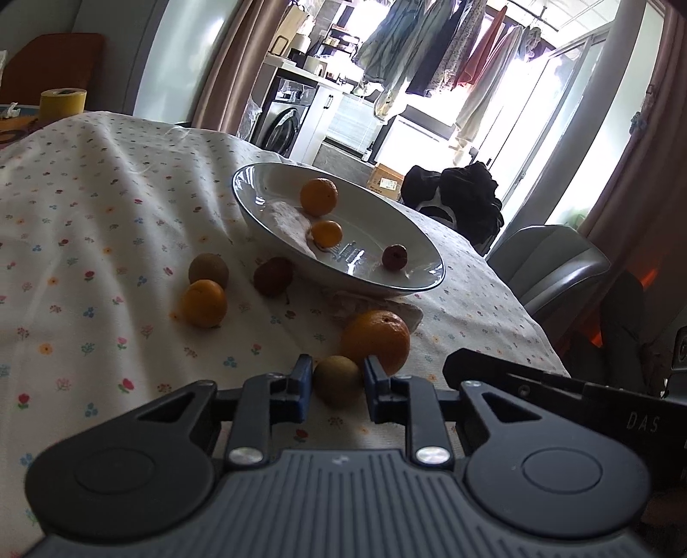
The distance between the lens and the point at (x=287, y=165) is 317 millimetres.
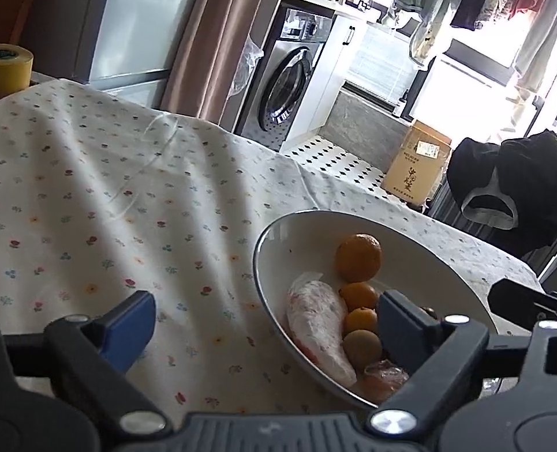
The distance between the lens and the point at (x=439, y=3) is 1723 millimetres.
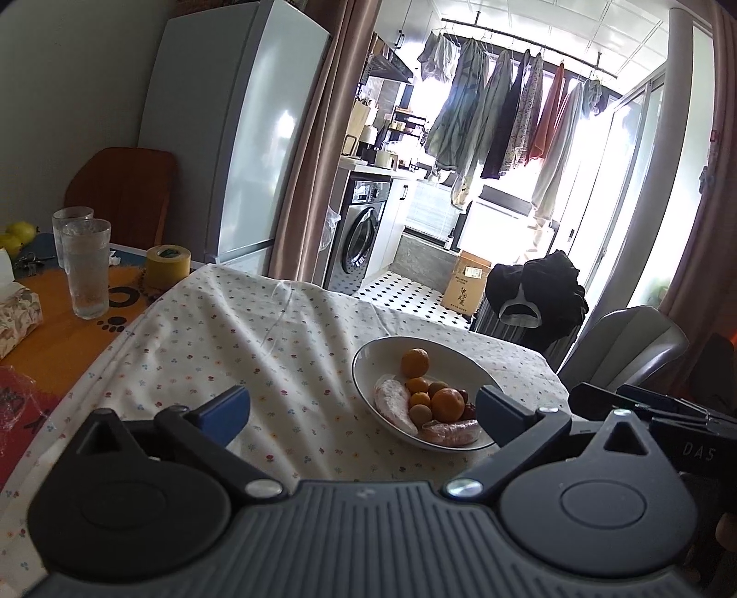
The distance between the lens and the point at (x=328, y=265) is 1811 millimetres.
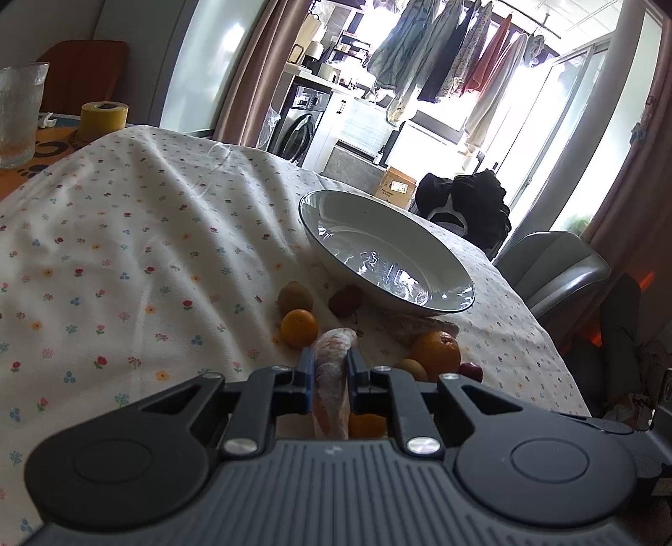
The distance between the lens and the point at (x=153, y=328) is 164 millimetres.
